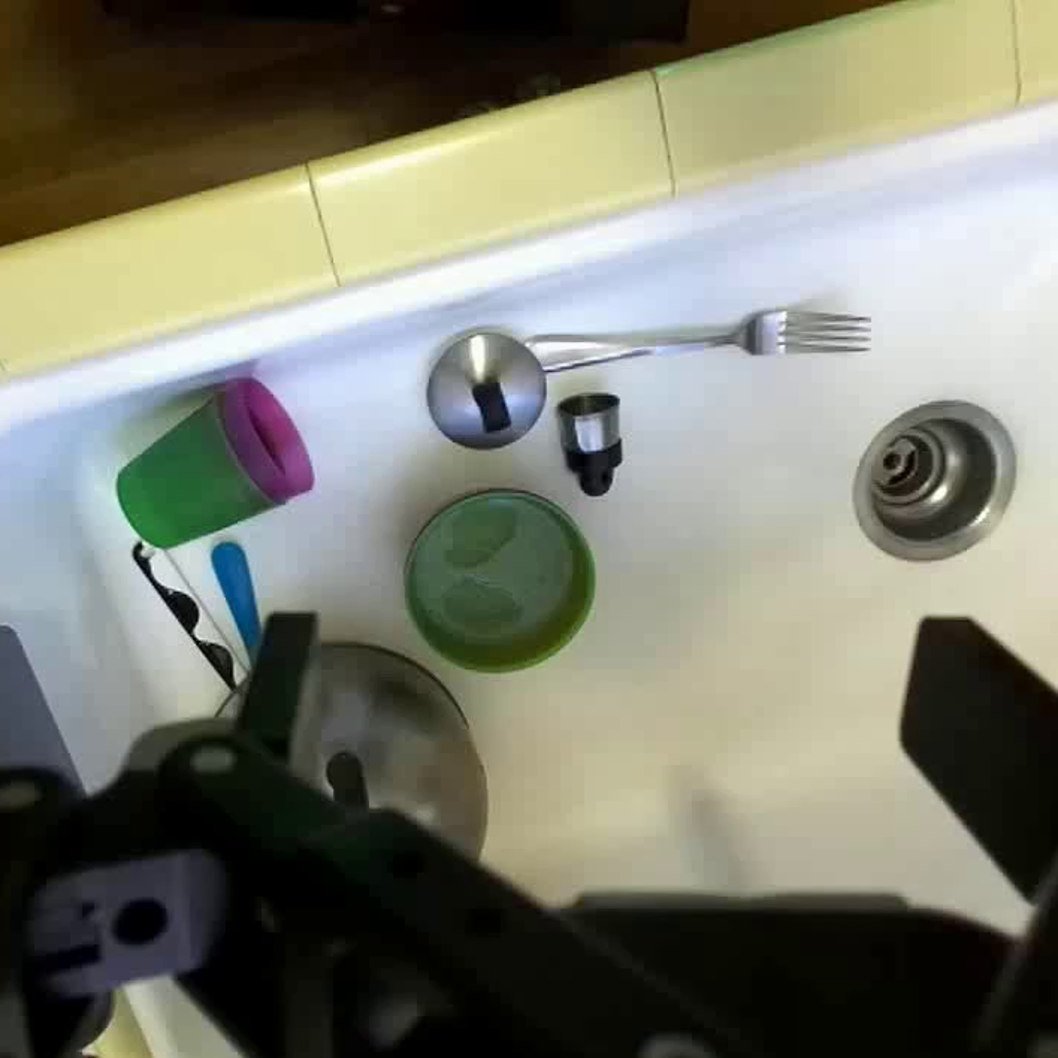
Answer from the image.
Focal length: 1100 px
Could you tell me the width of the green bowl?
Approximately 12.0 centimetres.

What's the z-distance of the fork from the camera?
Approximately 66.6 centimetres.

